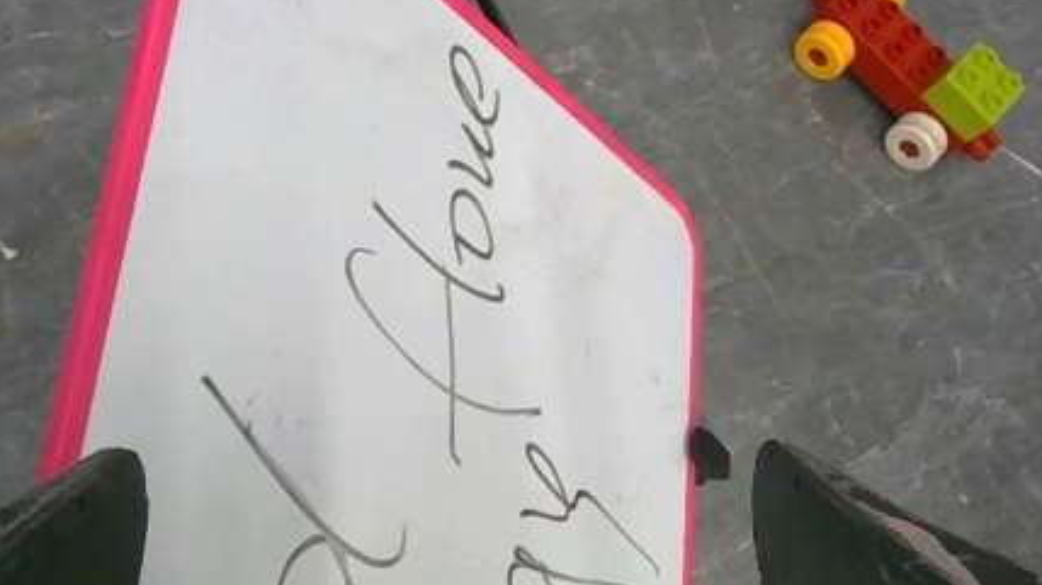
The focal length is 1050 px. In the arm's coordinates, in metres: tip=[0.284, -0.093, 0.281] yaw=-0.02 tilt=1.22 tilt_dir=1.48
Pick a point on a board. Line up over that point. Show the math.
Board: pixel (380, 360)
Where the gripper would land: (348, 570)
Error right in the image ≈ 0.007 m
Error up in the image ≈ 0.055 m
Image right, in the arm's axes = (cos(yaw), sin(yaw)) = (cos(-0.02), sin(-0.02)) = (1.000, -0.020)
Image up, in the arm's axes = (-sin(yaw), cos(yaw)) = (0.020, 1.000)
Move = error right × image right + error up × image up = 0.007 × (1.000, -0.020) + 0.055 × (0.020, 1.000) = (0.008, 0.055) m
Goal = tip + move = (0.284, -0.093) + (0.008, 0.055) = (0.292, -0.038) m
Distance to move = √(0.008² + 0.055²) = 0.056 m
Lined up already (within 0.02 m)? 0.056 ≥ 0.02, so no
